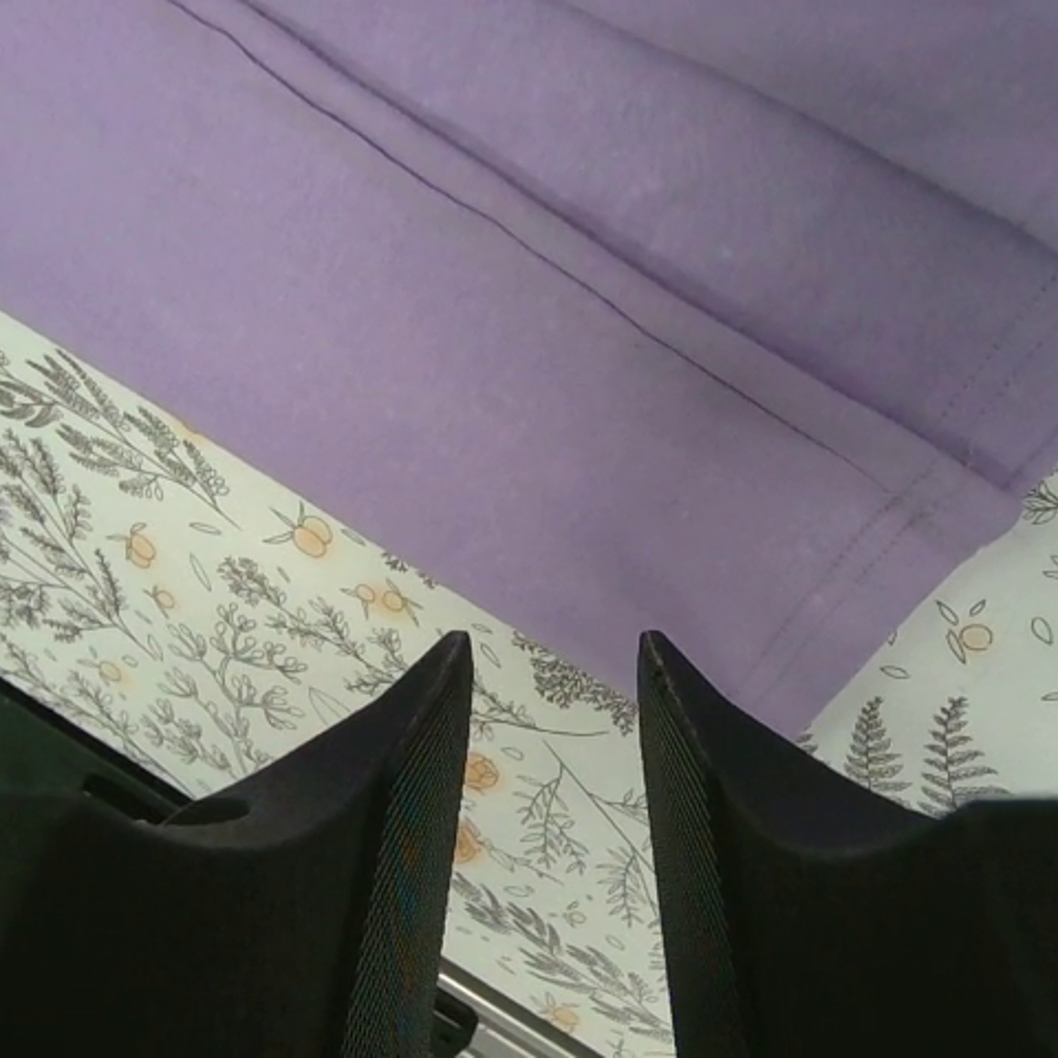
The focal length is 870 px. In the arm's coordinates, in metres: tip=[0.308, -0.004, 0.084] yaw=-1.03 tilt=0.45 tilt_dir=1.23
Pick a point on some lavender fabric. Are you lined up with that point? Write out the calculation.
Lavender fabric: at (651, 325)
Spot straight below the gripper: (645, 472)
Gap right in the image ≈ 0.000 m
Gap up in the image ≈ 0.036 m
Image right, in the arm's axes = (cos(yaw), sin(yaw)) = (cos(-1.03), sin(-1.03)) = (0.515, -0.857)
Image up, in the arm's axes = (-sin(yaw), cos(yaw)) = (0.857, 0.515)
Move = gap right × image right + gap up × image up = 0.000 × (0.515, -0.857) + 0.036 × (0.857, 0.515) = (0.031, 0.019) m
New position = tip + move = (0.308, -0.004) + (0.031, 0.019) = (0.339, 0.015) m
Distance to move = √(0.031² + 0.019²) = 0.036 m
Lined up (within 0.02 m)? 0.036 ≥ 0.02, so no
